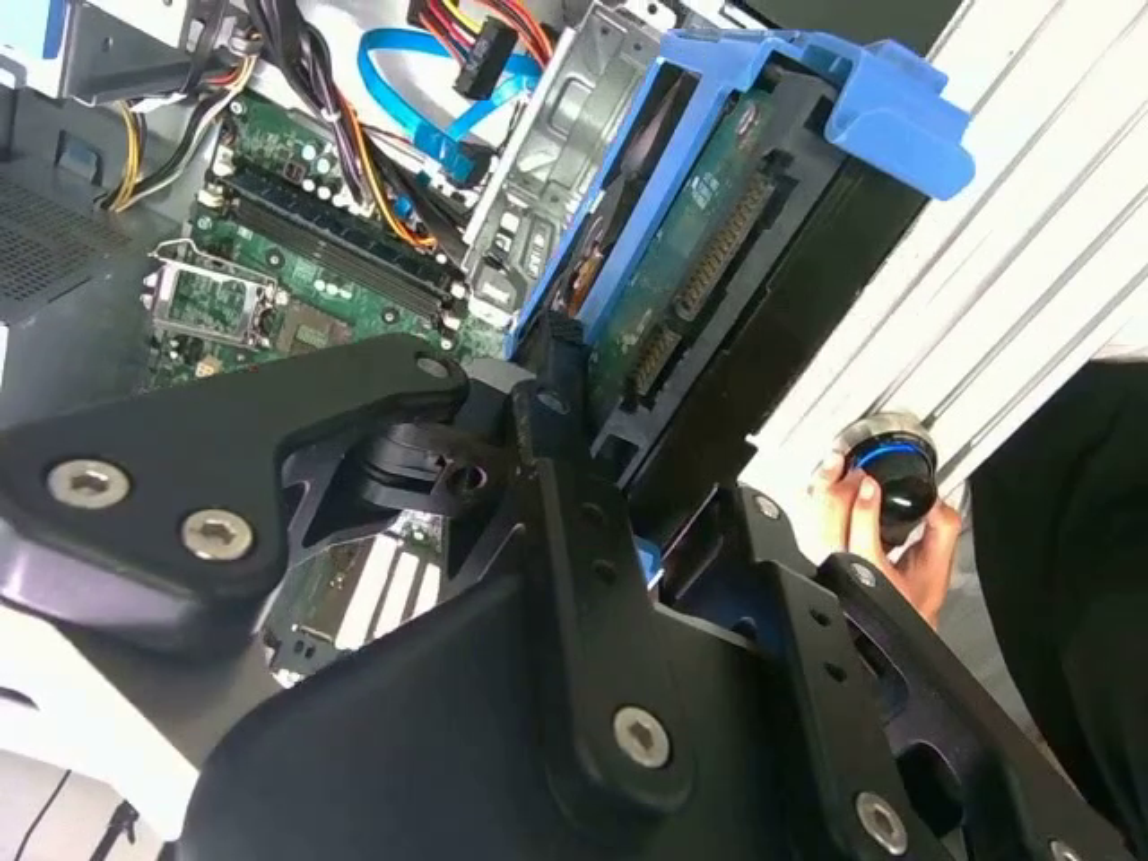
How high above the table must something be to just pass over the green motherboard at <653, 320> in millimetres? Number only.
326
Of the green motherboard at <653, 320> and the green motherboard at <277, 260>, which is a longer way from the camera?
green motherboard at <277, 260>
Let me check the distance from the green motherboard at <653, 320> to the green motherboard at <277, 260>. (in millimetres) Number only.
373
